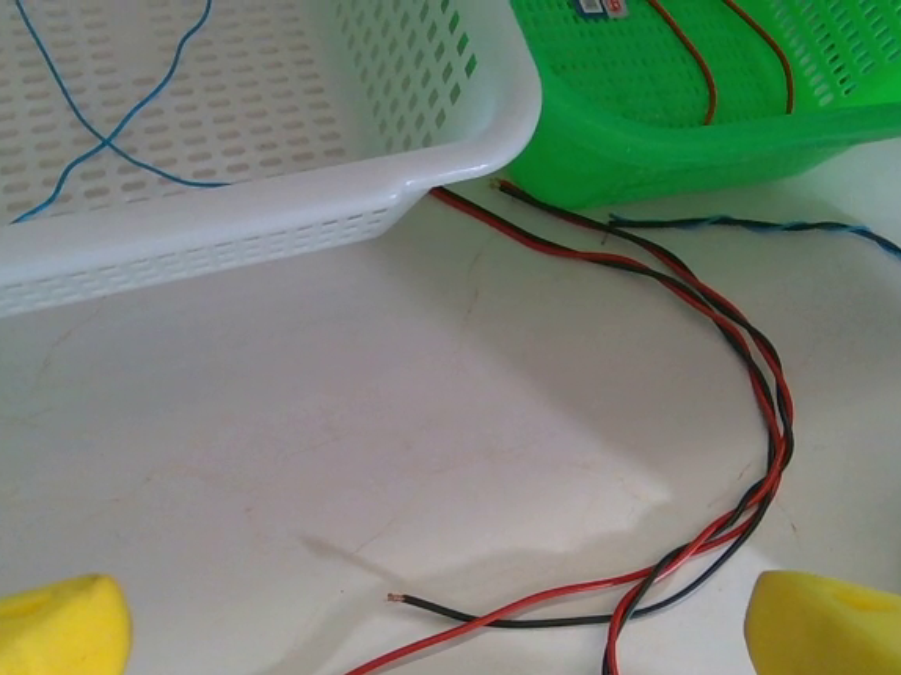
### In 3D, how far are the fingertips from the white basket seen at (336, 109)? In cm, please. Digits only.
28.0

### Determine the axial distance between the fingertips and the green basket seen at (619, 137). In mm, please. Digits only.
169

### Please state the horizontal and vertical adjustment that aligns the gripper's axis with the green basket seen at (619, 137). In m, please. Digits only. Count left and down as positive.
[-0.067, -0.053]

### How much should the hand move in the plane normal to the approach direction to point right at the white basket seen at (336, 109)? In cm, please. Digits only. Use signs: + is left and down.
[4.9, -5.9]

